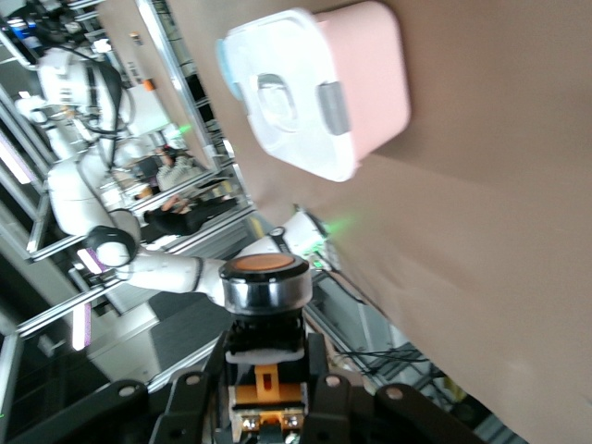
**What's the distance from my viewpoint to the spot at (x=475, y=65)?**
Maybe 41.9cm.

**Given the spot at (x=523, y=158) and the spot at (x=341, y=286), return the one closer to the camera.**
The spot at (x=523, y=158) is in front.

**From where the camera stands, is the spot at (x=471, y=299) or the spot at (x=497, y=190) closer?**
the spot at (x=497, y=190)

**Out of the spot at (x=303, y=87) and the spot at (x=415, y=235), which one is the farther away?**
The spot at (x=415, y=235) sits farther back.

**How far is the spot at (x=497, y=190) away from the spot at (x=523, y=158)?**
About 6.3cm apart.

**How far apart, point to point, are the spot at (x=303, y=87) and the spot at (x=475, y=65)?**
approx 21.0cm

